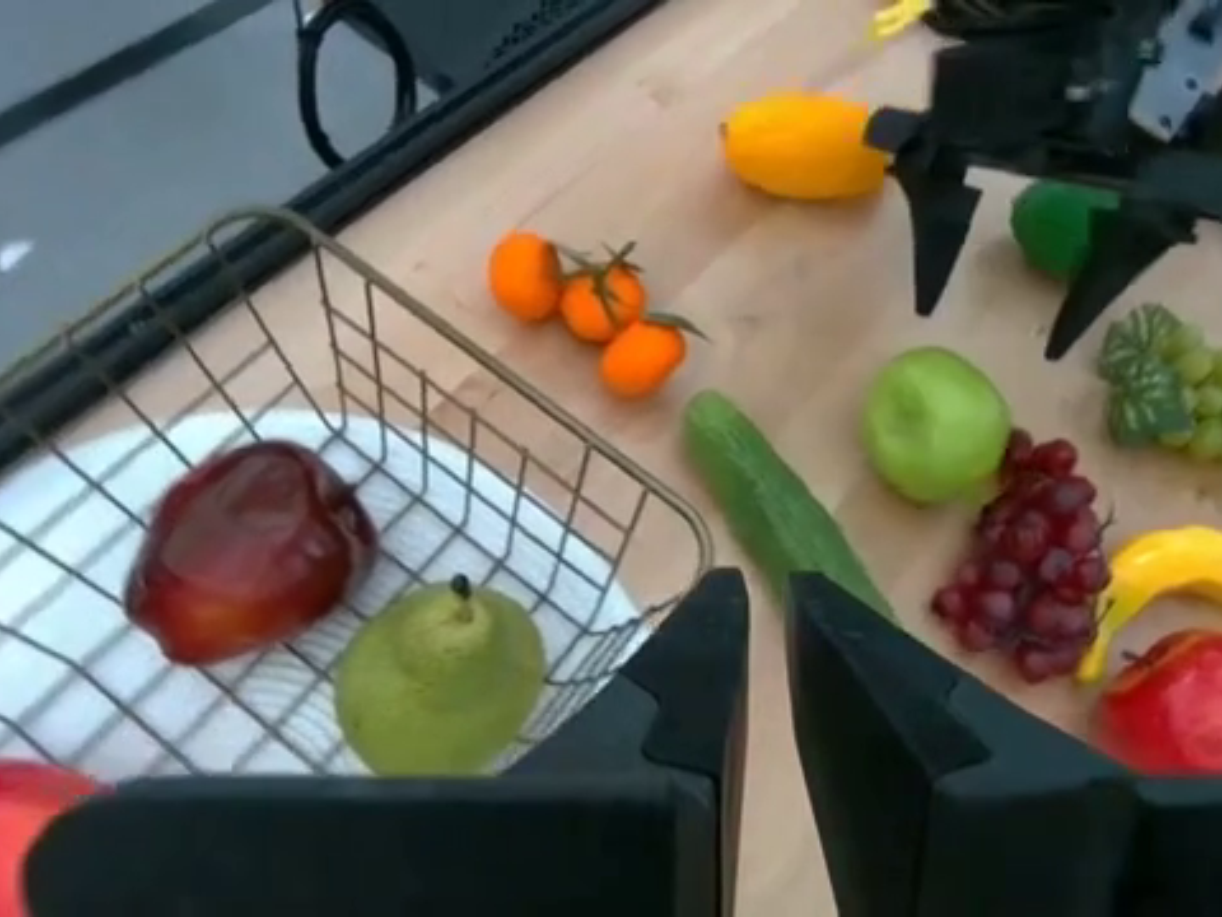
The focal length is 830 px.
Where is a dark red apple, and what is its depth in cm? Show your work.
Location: (258, 551)
Edges: (173, 485), (310, 622)
Span in pixels = sqrt((310 - 173)**2 + (622 - 485)**2) = 194 px
Real span ~ 7.5 cm
Depth = focal length * real span / span in pixels = 830 * 7.5 / 194 = 32.1 cm
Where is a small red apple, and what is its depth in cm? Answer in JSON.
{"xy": [1197, 709], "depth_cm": 34.3}
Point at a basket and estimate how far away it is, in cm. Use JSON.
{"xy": [14, 673], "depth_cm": 32.8}
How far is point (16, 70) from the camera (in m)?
1.458
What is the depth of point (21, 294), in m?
1.287
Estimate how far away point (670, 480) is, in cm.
41.7
